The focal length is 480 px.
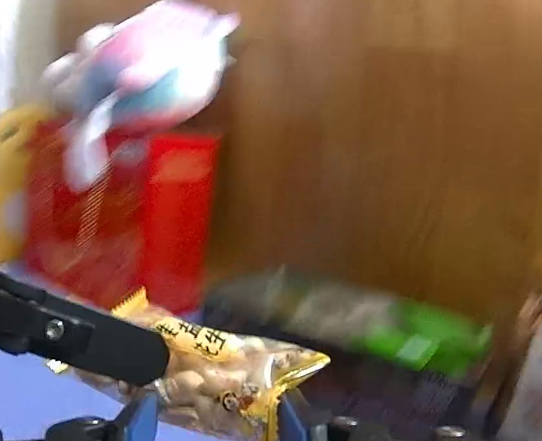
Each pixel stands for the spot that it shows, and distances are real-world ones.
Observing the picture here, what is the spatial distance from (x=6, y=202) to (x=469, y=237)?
0.54 meters

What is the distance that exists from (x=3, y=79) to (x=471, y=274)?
791 mm

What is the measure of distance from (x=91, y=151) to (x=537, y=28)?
0.42m

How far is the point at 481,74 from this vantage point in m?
0.39

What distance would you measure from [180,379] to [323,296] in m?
0.27

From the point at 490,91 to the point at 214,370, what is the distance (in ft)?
1.17

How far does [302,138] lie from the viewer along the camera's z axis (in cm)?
48.8

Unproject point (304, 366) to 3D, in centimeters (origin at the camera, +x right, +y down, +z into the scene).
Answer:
(1.1, 4.7, 15.3)

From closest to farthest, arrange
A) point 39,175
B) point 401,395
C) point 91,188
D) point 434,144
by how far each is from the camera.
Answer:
point 401,395 → point 434,144 → point 91,188 → point 39,175

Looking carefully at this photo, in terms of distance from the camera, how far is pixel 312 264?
1.630 ft

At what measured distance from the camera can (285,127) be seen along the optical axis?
0.50 metres

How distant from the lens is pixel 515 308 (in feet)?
1.29

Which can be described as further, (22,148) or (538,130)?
(22,148)

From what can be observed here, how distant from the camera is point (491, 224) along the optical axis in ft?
1.32

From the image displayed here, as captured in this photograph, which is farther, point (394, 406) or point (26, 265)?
point (26, 265)

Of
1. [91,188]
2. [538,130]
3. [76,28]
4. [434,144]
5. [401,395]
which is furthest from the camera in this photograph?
[76,28]

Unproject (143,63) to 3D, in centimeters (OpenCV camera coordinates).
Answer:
(-11.2, -14.6, 41.5)

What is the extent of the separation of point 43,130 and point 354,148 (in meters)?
0.35

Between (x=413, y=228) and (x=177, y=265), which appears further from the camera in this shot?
(x=177, y=265)

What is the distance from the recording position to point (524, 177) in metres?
0.38

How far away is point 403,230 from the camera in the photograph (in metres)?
0.44

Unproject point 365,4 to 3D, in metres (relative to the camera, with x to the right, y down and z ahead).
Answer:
(0.095, -0.211, 0.431)

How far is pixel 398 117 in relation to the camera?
43.3 cm
